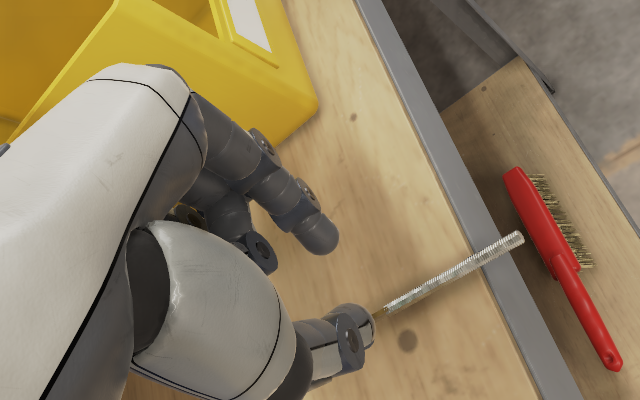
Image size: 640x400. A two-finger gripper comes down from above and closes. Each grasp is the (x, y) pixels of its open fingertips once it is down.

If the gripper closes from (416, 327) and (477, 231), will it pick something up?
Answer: No

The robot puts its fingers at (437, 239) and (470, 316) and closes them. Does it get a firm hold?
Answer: Yes

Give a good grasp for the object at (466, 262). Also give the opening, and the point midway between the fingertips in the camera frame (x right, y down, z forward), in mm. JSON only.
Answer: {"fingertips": [[424, 231], [471, 334]], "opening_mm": 48, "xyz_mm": [53, 33, 236]}

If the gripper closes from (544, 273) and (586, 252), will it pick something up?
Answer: Yes

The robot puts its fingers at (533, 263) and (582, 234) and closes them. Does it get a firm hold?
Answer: Yes

